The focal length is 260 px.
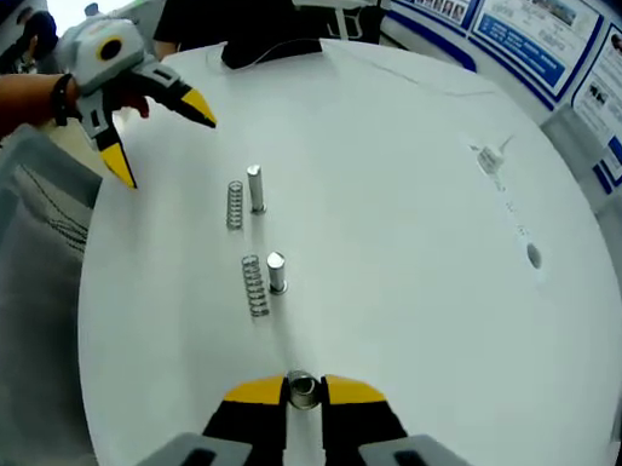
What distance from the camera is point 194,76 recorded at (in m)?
0.406

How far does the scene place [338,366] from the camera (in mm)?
189

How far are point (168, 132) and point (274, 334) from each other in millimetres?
314

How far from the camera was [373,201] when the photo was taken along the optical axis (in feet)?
0.911

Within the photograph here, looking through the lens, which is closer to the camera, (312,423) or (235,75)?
(312,423)

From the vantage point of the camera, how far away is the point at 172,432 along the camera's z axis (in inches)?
5.53

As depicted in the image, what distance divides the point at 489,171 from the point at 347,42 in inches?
20.50

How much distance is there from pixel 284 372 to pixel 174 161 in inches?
10.75

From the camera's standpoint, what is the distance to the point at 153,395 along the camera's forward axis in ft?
0.507

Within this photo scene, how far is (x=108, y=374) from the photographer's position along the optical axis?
0.503 ft

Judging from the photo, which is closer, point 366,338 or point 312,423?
point 312,423

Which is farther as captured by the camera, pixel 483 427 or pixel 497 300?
pixel 497 300

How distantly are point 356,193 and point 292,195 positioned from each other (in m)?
0.072

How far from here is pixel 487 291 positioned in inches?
9.40

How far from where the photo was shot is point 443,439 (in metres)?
0.156

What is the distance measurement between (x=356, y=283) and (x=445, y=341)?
0.109m

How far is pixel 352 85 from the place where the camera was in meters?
0.417

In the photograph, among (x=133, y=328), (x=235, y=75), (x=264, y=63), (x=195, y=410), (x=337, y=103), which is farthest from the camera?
(x=264, y=63)

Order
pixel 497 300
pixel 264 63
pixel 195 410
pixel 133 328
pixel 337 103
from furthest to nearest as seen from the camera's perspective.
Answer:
pixel 264 63, pixel 337 103, pixel 497 300, pixel 133 328, pixel 195 410

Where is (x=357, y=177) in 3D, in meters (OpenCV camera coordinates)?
(0.055, -0.066, 0.294)

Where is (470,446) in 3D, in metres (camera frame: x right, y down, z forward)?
(0.166, 0.209, 0.150)

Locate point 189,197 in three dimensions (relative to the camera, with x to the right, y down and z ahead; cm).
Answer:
(-13.3, -4.1, 25.6)

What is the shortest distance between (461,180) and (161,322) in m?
0.408
